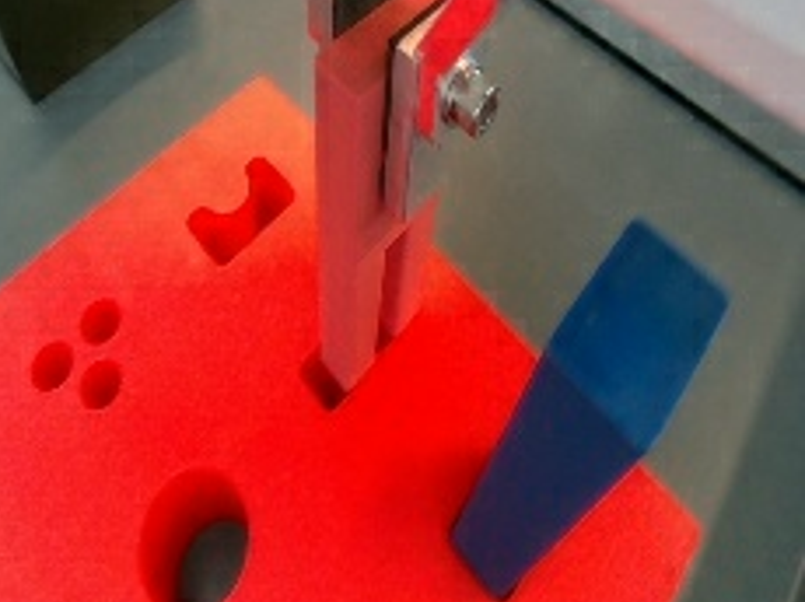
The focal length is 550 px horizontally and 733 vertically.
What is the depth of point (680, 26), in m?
0.063
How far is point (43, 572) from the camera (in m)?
0.170
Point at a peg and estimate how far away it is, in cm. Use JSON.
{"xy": [593, 414], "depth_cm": 9.4}
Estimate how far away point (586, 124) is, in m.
0.327
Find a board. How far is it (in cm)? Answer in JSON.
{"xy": [316, 502], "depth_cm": 18.2}
